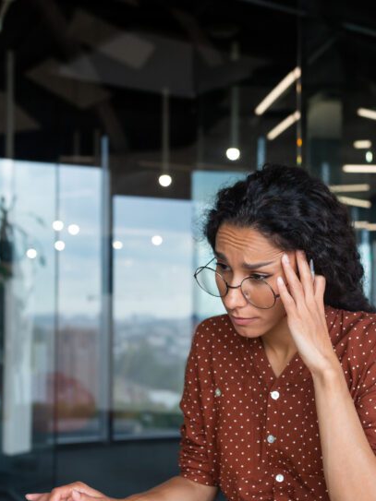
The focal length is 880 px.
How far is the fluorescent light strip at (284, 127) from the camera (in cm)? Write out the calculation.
Endpoints: (267, 139), (299, 113)
True span ≈ 21.4 cm
Span in pixels = √((299 - 267)² + (139 - 113)²) = 41 px
Depth = focal length × true span / span in pixels = 880 × 21.4 / 41 = 459.3 cm
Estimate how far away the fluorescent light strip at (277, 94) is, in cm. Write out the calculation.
Endpoints: (300, 68), (255, 114)
True span ≈ 33.0 cm
Span in pixels = √((300 - 255)² + (114 - 68)²) = 64 px
Depth = focal length × true span / span in pixels = 880 × 33.0 / 64 = 453.8 cm
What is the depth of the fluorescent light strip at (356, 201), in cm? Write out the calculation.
Endpoints: (337, 199), (370, 205)
True span ≈ 16.7 cm
Span in pixels = √((370 - 337)² + (205 - 199)²) = 34 px
Depth = focal length × true span / span in pixels = 880 × 16.7 / 34 = 432.2 cm
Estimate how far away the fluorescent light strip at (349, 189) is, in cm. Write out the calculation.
Endpoints: (329, 189), (369, 186)
True span ≈ 20.0 cm
Span in pixels = √((369 - 329)² + (189 - 186)²) = 40 px
Depth = focal length × true span / span in pixels = 880 × 20.0 / 40 = 440.0 cm
